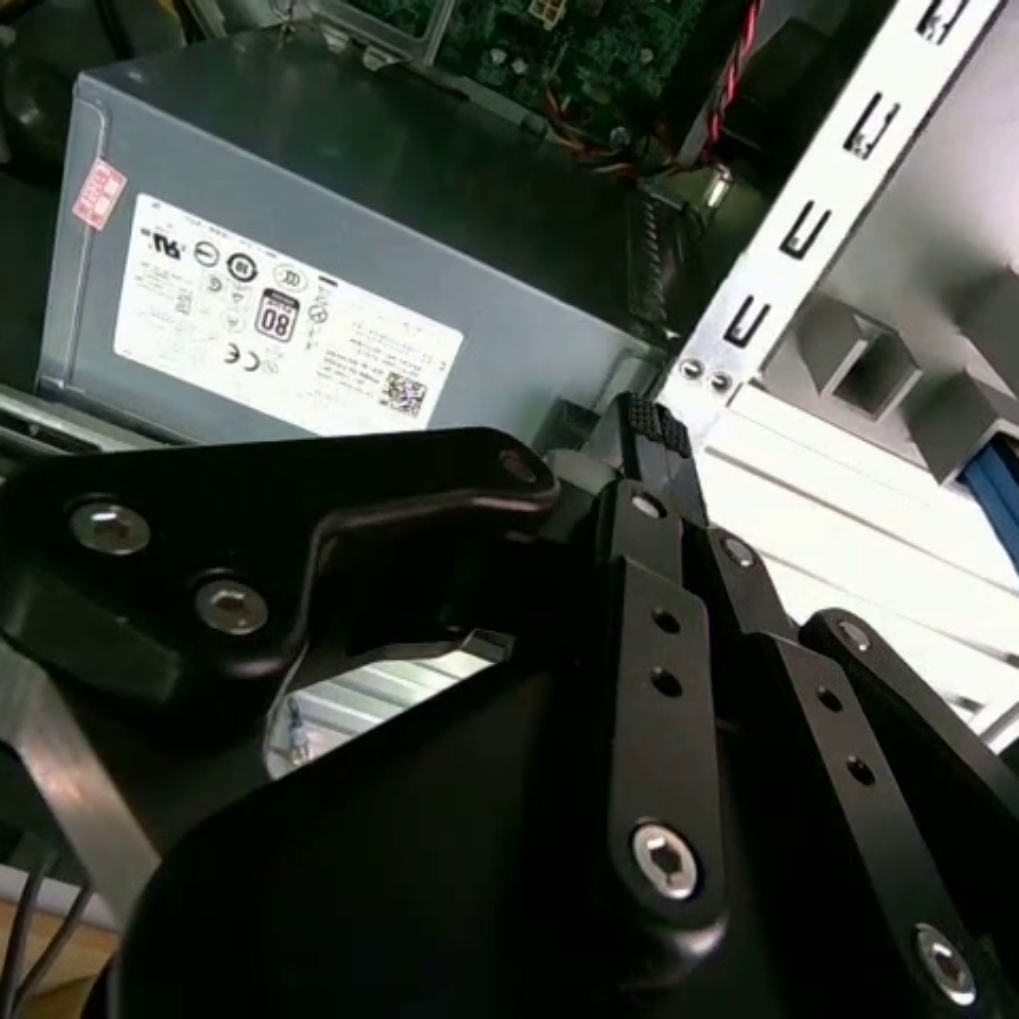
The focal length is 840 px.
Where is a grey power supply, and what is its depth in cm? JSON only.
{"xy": [308, 243], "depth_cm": 18.9}
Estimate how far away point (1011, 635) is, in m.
0.458
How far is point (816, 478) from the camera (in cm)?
40.6
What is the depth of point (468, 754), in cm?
7.6
